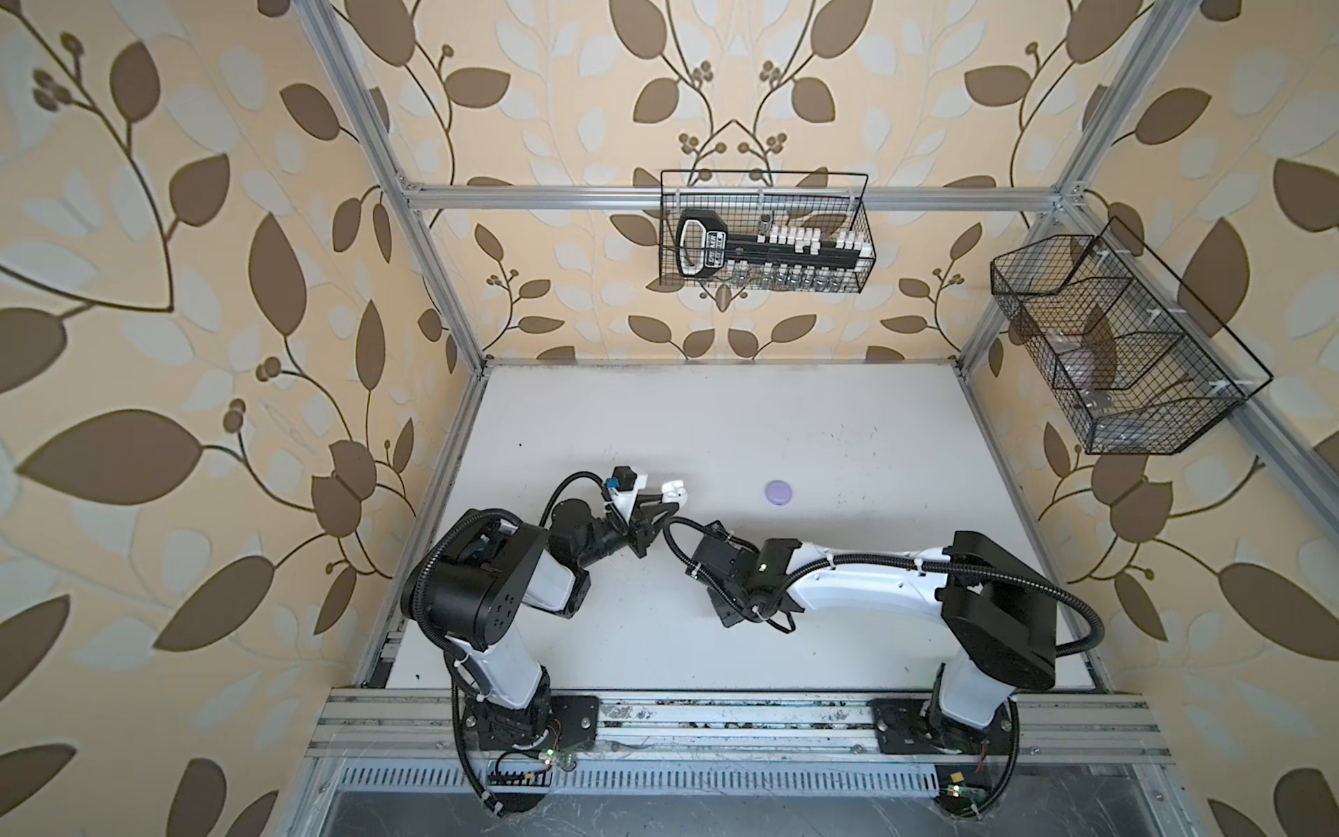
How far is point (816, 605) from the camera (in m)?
0.581
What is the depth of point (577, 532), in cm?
72.7
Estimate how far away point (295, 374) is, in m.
0.714
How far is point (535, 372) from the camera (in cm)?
122.7
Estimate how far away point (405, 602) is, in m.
0.482
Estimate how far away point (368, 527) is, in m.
0.866
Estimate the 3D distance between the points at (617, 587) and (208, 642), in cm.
54.2
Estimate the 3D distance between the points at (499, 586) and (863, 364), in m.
1.011
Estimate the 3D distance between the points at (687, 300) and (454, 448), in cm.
61.1
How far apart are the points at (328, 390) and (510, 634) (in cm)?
48.8
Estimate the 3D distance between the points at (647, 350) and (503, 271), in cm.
35.9
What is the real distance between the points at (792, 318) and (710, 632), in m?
0.688
